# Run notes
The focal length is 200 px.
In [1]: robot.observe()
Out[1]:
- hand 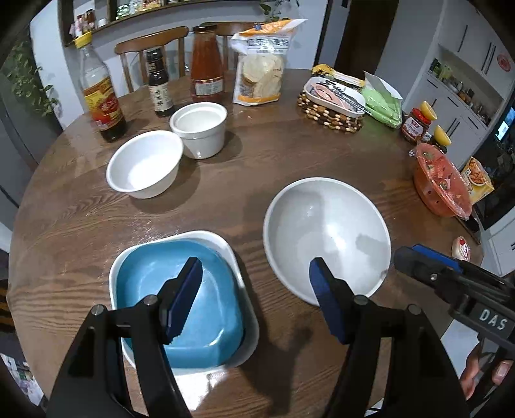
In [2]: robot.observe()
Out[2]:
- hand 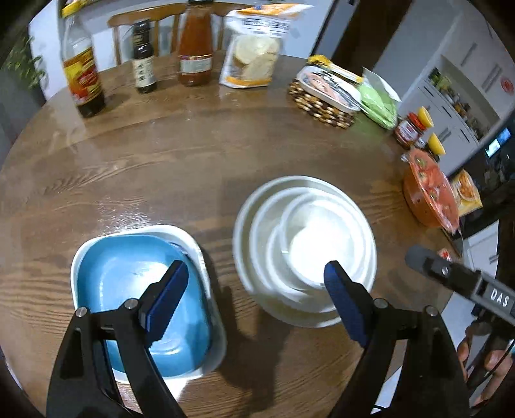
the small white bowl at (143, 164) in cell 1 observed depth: 27.0 cm.
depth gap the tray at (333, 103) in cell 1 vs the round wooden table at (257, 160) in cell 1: 5.2 cm.
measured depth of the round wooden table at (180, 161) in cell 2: 23.9 cm.
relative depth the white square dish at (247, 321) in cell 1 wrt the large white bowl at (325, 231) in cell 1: -7.8 cm.
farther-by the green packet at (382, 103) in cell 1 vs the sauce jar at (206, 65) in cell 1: 9.4 cm.
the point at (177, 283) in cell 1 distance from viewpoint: 8.7 cm.
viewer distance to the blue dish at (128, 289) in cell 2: 15.0 cm.
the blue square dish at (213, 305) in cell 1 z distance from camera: 17.5 cm.
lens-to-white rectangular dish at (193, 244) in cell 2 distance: 16.9 cm.
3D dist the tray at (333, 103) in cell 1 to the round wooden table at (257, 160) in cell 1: 22.6 cm.
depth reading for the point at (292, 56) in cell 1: 118.5 cm.
